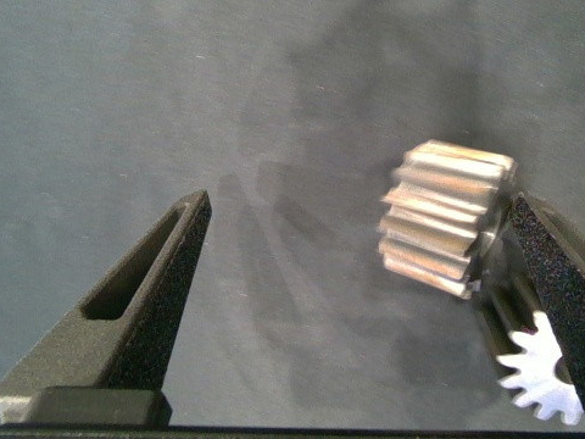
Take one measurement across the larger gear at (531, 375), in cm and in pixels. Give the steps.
True size: about 1.9 cm
Edge pixels: (502, 386), (557, 366)
Size in the image = sqrt((557 - 502)^2 + (386 - 366)^2) = 59 px
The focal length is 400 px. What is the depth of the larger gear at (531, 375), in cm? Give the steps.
Distance = focal length * true size / size in the image = 400 * 1.9 / 59 = 12.9 cm
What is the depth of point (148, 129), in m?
0.148
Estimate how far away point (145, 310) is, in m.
0.079
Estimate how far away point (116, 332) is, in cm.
7.2
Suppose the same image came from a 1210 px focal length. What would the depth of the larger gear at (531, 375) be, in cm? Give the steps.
Distance = focal length * true size / size in the image = 1210 * 1.9 / 59 = 39.0 cm
